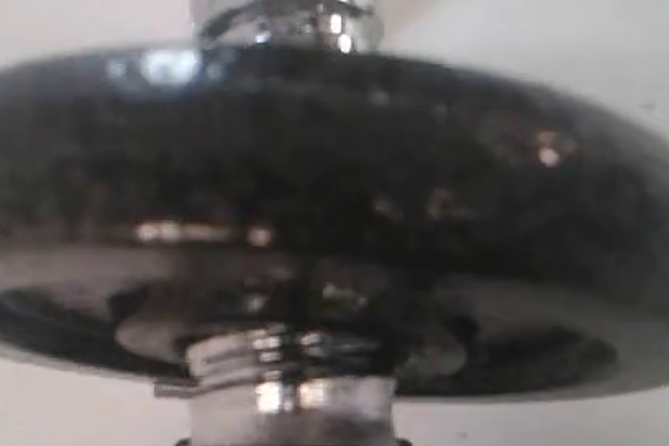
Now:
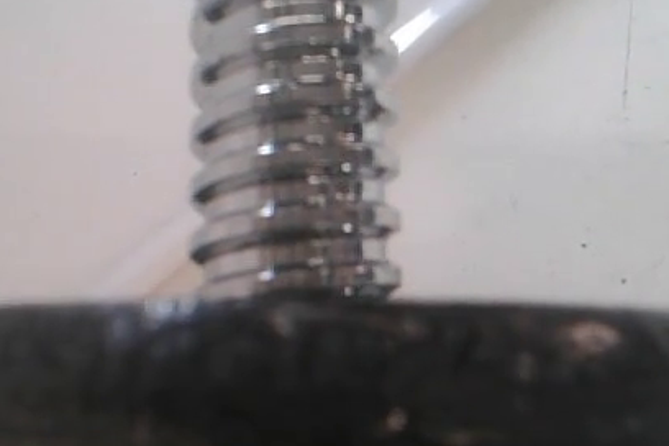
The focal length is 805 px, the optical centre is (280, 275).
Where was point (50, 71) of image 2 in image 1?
out of view
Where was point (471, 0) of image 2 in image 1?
out of view
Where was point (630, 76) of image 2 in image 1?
out of view
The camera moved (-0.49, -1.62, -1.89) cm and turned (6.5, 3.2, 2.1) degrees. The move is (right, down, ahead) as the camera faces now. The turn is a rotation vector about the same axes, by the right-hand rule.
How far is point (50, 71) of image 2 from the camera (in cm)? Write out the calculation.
In image 1: out of view, so can't triangulate
Depth by eye: about 24.2 cm
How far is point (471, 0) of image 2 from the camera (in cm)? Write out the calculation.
In image 1: out of view, so can't triangulate
Depth by eye: about 20.6 cm
